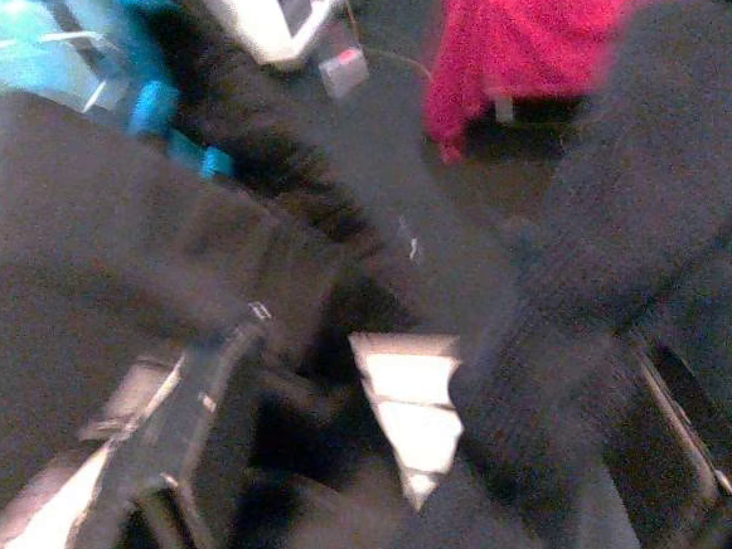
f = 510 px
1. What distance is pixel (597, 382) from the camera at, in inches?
3.1
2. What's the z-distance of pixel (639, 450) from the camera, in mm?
81
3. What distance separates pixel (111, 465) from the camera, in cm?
7.3
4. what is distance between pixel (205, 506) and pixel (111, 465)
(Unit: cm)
1.5
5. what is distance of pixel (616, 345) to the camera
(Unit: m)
0.080
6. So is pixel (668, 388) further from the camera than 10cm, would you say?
no
